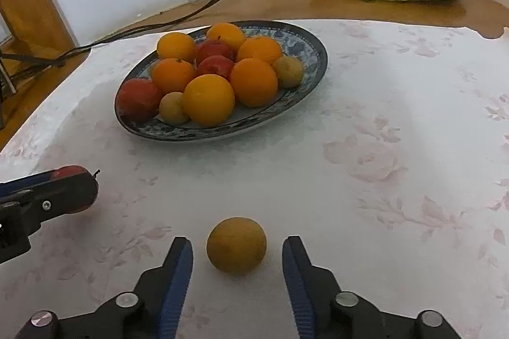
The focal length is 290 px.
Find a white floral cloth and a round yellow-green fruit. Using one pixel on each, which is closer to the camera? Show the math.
White floral cloth: at (437, 173), depth ≈ 14.1 cm
Round yellow-green fruit: at (236, 243), depth ≈ 12.1 cm
Depths: 12.1 < 14.1
Closer to the camera: round yellow-green fruit
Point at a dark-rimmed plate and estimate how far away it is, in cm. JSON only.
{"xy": [297, 42], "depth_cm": 23.8}
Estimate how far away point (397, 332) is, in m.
0.06
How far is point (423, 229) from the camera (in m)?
0.12
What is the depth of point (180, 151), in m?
0.19
